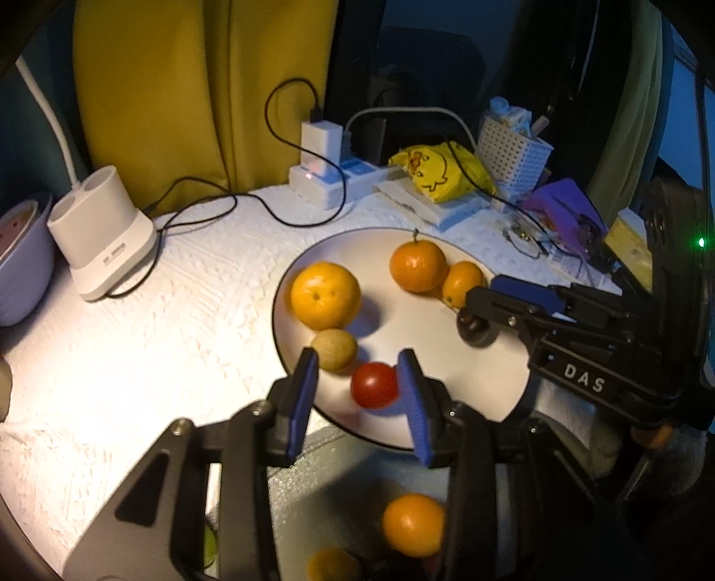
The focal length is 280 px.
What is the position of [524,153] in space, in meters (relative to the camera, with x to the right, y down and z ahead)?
(0.247, -0.197, 0.309)

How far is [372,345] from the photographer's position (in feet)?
0.58

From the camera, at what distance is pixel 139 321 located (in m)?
0.16

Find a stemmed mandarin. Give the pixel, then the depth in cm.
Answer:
(418, 266), 19.0 cm

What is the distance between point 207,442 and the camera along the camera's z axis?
0.06 metres

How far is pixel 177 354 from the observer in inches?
6.03

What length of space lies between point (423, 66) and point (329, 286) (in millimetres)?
459

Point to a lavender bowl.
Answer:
[23,264]

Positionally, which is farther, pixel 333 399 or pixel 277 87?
pixel 277 87

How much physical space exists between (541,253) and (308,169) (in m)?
0.31

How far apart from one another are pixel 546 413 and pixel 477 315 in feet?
0.35

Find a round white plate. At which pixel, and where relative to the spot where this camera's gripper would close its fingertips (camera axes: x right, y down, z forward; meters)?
(429, 331), offset (0.054, -0.004, 0.060)

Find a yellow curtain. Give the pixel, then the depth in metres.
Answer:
(201, 90), 0.168 metres

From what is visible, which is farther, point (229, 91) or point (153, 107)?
point (229, 91)

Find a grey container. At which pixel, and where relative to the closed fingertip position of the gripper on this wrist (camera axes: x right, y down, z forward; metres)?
[322, 469], offset (-0.018, 0.063, -0.007)

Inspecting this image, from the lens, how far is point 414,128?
0.30m

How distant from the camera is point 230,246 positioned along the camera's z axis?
23.0 cm

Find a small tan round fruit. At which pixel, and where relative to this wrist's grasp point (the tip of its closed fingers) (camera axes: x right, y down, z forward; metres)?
(334,355), offset (-0.011, 0.002, 0.015)

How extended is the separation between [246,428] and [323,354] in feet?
0.27

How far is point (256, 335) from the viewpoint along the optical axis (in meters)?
0.18

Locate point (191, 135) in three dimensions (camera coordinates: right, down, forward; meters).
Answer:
(-0.163, -0.153, 0.205)

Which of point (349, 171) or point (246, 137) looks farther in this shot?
point (349, 171)

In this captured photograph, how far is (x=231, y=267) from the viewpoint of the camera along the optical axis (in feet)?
0.70
